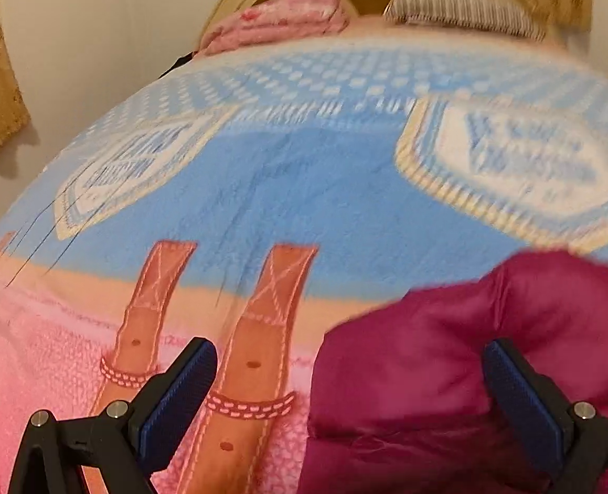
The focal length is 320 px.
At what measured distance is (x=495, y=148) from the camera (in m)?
0.31

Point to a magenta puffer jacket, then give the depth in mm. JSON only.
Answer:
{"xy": [529, 305], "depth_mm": 89}

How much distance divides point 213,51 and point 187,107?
68.8 cm

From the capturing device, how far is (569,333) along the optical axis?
0.08 metres

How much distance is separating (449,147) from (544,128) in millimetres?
183

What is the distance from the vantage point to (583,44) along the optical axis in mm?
940

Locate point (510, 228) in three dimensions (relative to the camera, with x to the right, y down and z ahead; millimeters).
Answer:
(172, -15, 232)

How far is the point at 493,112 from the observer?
38.3cm

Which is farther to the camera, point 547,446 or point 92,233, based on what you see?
point 92,233

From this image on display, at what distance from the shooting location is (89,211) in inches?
14.75

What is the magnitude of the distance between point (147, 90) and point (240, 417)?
3.396ft

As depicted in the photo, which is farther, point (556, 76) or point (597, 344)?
point (556, 76)

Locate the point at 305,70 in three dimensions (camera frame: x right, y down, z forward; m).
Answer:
(-0.007, -0.385, 0.632)

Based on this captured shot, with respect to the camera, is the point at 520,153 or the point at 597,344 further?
the point at 520,153

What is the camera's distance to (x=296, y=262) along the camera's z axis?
9.70 inches

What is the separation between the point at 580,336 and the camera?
75 mm

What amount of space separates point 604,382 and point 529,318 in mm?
38

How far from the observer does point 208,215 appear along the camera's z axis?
0.30m
